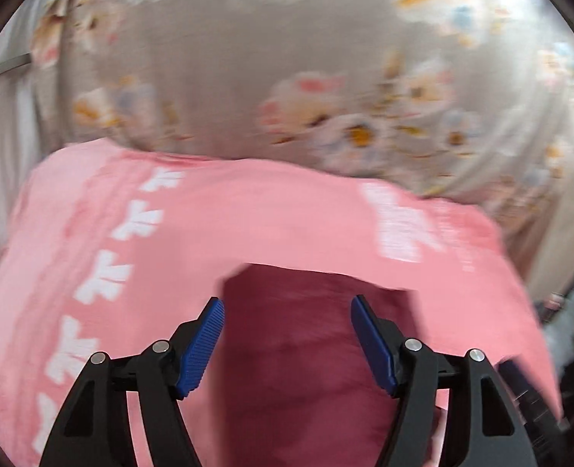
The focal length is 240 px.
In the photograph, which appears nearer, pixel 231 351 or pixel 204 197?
pixel 231 351

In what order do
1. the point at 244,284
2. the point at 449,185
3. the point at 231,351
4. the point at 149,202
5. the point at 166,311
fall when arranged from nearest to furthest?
the point at 231,351 → the point at 166,311 → the point at 244,284 → the point at 149,202 → the point at 449,185

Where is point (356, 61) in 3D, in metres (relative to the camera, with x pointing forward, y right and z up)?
(0.385, 0.148, 0.363)

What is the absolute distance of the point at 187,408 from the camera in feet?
0.692

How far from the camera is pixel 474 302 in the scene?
16.06 inches

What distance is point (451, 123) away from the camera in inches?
18.89

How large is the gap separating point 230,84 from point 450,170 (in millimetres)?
673

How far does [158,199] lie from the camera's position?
472 mm

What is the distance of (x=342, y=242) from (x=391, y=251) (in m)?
0.118

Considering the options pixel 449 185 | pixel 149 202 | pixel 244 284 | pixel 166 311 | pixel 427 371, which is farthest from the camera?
pixel 449 185

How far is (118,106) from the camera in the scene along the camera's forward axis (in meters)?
0.423

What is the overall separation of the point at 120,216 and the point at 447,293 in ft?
2.412

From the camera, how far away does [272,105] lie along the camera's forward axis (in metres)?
0.466

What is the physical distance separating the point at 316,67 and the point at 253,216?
0.344m

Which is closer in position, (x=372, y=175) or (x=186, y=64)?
(x=186, y=64)

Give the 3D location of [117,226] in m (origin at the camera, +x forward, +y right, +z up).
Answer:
(0.401, -0.356, 0.017)

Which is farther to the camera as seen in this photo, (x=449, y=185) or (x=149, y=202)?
(x=449, y=185)

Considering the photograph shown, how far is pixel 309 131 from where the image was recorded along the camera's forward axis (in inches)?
21.07

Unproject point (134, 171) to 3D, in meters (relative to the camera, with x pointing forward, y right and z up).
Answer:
(0.495, -0.389, 0.159)

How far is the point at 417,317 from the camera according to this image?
365mm

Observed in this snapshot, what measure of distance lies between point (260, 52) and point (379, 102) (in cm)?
29.4

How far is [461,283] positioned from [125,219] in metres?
0.782

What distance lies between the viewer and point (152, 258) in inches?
14.82
